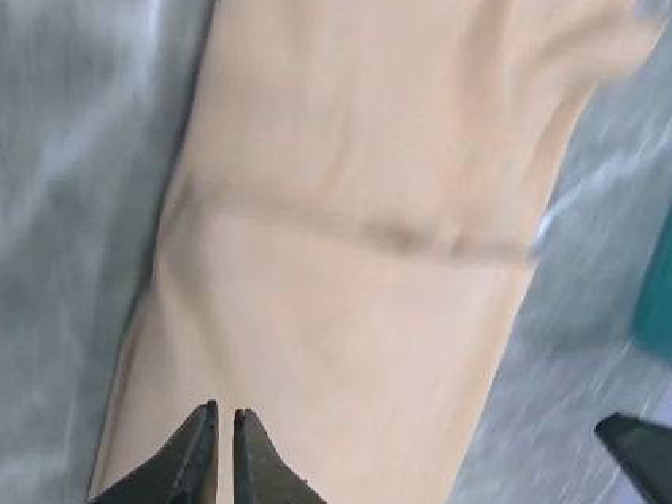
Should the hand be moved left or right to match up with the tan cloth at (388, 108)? To bring the tool in line with the tan cloth at (388, 108), nudge it right.
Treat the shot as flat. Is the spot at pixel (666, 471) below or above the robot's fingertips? In the shot, the spot at pixel (666, 471) is below the robot's fingertips.
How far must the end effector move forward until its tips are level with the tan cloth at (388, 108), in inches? The fingertips would draw level with the tan cloth at (388, 108) after a forward move of 5.9 inches.
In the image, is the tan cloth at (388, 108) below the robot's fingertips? No.
